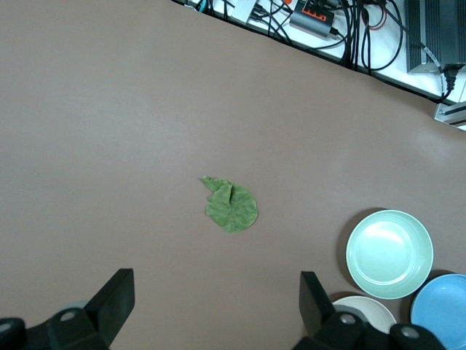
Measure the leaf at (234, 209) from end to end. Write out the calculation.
Real size ≈ 10.8 cm
Endpoints: (216, 191), (250, 225)
Apparent size = √((250 - 216)² + (225 - 191)²) = 48 px
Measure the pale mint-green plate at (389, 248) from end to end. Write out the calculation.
Real size ≈ 19.6 cm
Endpoints: (389, 210), (389, 298)
Apparent size = 298 - 210 = 88 px
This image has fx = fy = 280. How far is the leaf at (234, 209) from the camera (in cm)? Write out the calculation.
Distance = focal length × real size / apparent size = 280 × 10.8 / 48 = 63.0 cm
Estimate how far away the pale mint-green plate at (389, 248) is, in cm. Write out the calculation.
Distance = focal length × real size / apparent size = 280 × 19.6 / 88 = 62.4 cm
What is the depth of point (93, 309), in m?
0.114
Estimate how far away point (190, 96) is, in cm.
64.2
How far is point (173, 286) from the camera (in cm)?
63.0
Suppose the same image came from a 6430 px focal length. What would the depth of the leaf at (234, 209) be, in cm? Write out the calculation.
Distance = focal length × real size / apparent size = 6430 × 10.8 / 48 = 1446.8 cm
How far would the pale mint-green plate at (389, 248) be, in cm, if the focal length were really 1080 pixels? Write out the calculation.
Distance = focal length × real size / apparent size = 1080 × 19.6 / 88 = 240.5 cm
